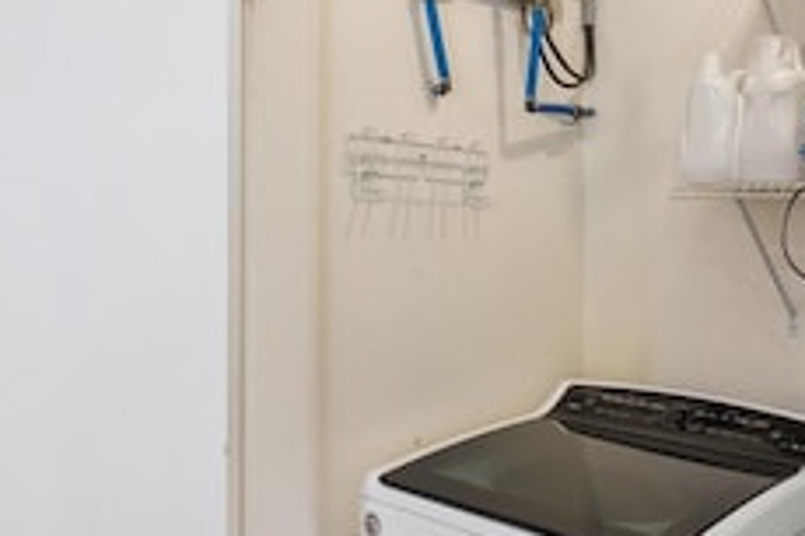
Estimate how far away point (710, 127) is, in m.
1.832
